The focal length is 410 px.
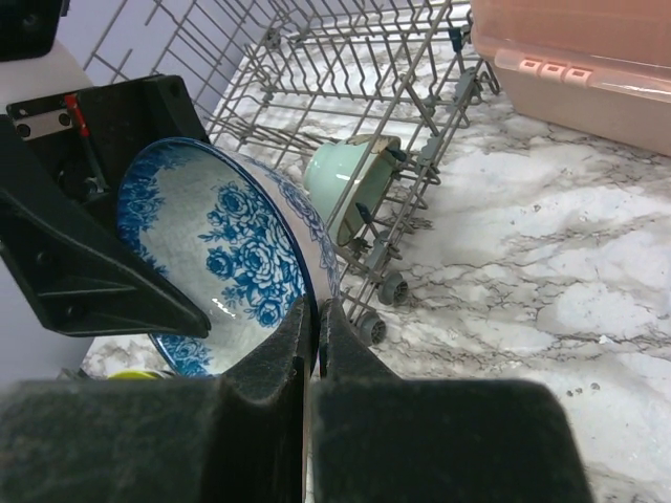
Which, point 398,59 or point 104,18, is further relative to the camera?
point 104,18

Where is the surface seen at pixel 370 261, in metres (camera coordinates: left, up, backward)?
(-0.029, -0.006, -0.377)

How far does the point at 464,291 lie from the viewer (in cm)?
40.0

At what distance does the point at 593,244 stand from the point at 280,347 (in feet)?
1.150

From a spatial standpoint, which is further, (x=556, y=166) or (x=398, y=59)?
(x=398, y=59)

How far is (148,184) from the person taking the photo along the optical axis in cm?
18.5

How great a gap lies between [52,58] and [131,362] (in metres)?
0.557

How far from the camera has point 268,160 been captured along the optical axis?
655 mm

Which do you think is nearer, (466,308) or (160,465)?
(160,465)

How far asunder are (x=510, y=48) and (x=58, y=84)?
32.2cm

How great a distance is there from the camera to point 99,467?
29 millimetres

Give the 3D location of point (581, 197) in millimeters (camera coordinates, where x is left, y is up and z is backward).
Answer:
(-223, 53, -375)

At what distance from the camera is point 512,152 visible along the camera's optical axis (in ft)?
1.413

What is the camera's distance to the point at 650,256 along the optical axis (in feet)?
1.078

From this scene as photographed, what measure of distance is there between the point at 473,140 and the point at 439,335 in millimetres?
224

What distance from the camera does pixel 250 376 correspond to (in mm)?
79

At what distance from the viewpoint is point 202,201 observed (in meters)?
0.188

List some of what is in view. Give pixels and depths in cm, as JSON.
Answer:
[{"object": "pale teal bowl", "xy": [346, 178], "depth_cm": 35.0}]
